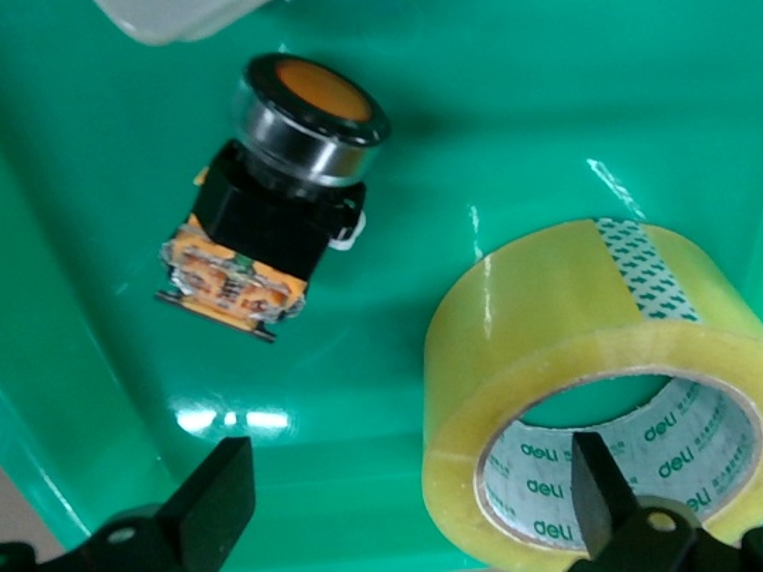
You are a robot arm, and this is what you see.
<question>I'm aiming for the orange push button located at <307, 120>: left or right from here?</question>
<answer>My answer: left.</answer>
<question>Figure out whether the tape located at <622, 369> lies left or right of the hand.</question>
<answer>It's right for the tape located at <622, 369>.</answer>
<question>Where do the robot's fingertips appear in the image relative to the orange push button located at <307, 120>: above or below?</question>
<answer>In the image, the robot's fingertips are below the orange push button located at <307, 120>.</answer>
